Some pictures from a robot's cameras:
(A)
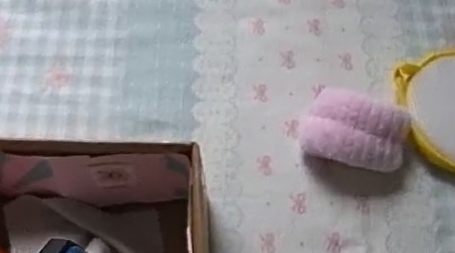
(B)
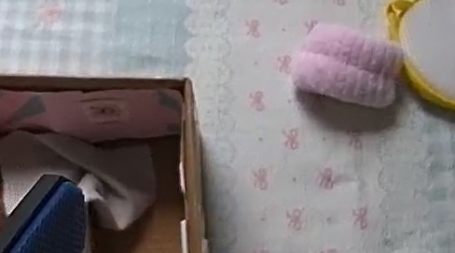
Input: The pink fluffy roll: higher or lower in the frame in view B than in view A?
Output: Higher
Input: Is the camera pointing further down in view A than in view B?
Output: No
